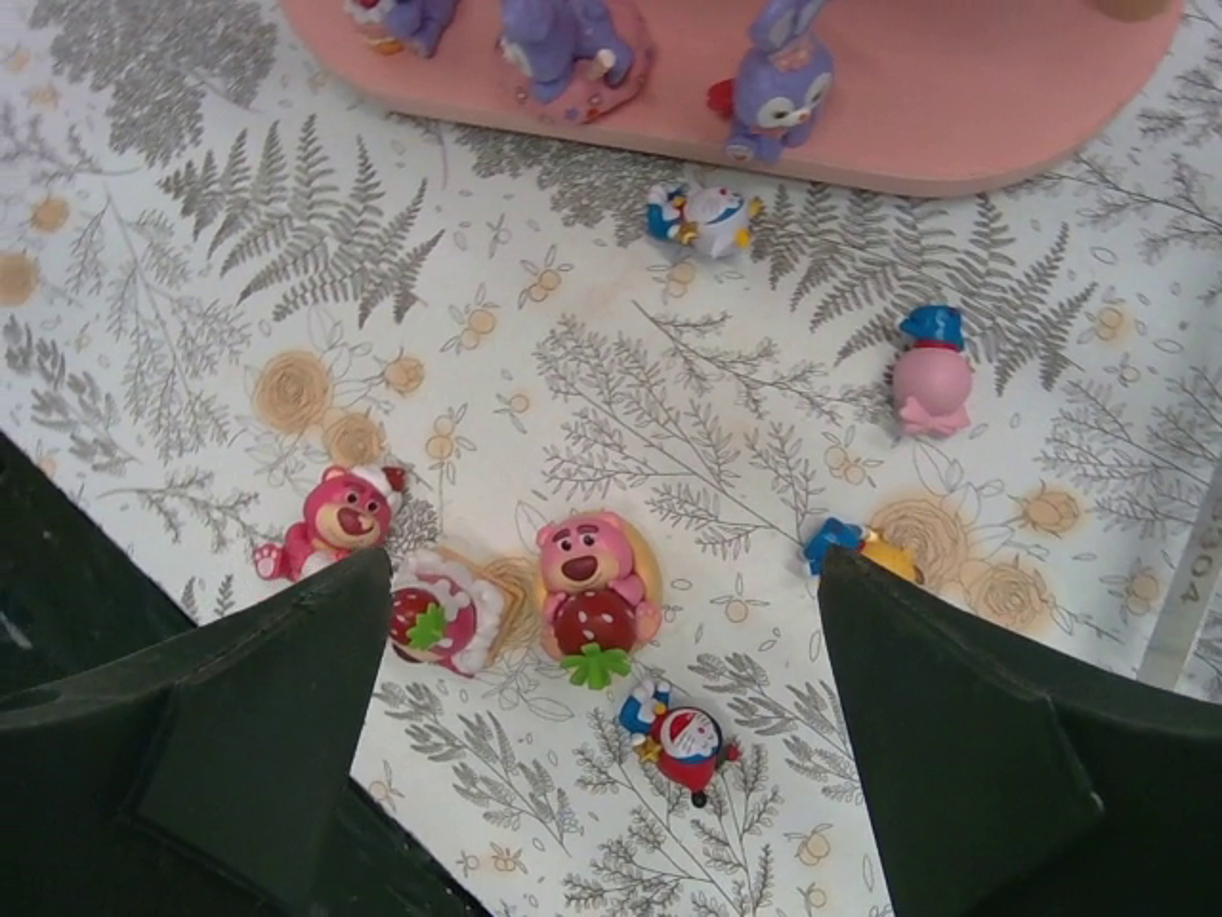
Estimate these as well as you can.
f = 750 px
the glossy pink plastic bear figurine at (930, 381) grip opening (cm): 2.9
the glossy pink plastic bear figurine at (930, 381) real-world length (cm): 5.0
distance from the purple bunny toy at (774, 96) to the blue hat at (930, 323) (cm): 10.7
